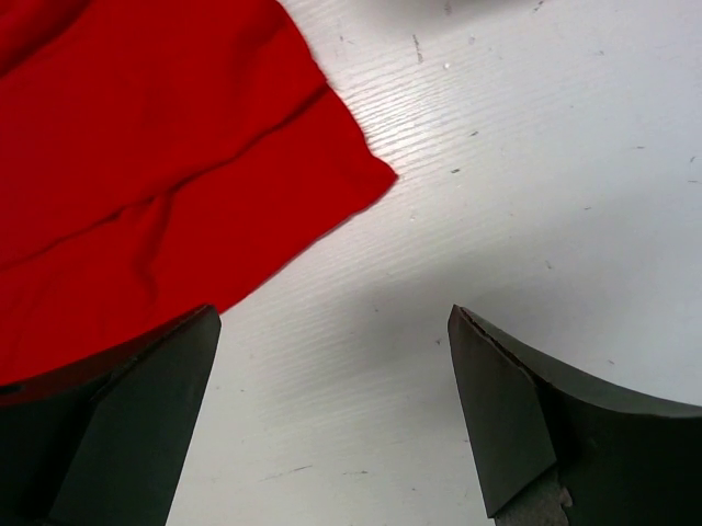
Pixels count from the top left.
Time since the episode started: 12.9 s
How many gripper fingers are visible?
two

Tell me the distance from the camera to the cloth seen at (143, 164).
approximately 256 mm

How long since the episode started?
12.9 s

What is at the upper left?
a red cloth

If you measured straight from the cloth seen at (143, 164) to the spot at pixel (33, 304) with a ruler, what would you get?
approximately 123 mm

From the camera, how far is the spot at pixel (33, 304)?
approximately 281 mm

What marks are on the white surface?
small dark scratches and specks

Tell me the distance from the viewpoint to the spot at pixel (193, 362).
approximately 128 mm

